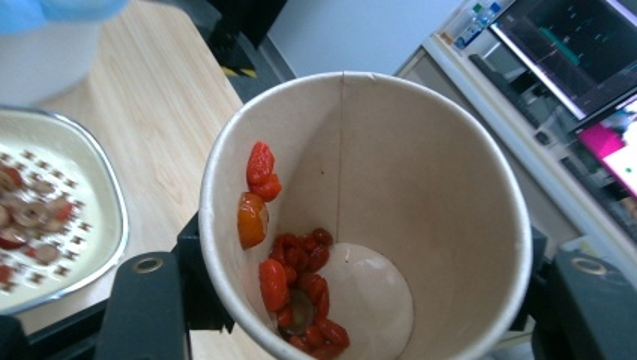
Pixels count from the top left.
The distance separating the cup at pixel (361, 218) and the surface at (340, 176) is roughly 27 millimetres.
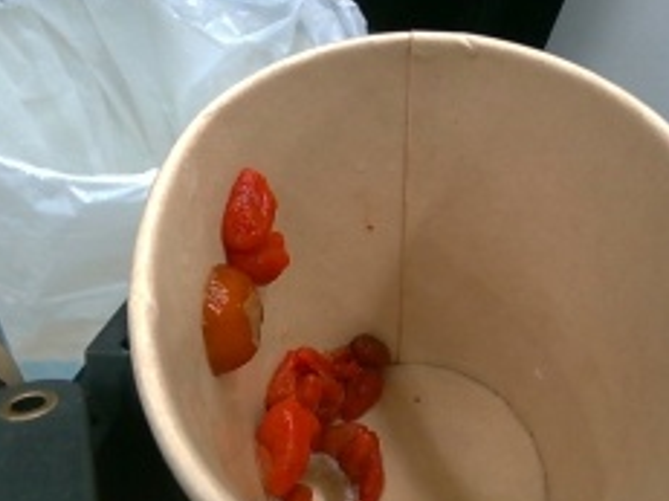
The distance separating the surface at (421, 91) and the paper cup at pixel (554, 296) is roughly 49 millimetres.
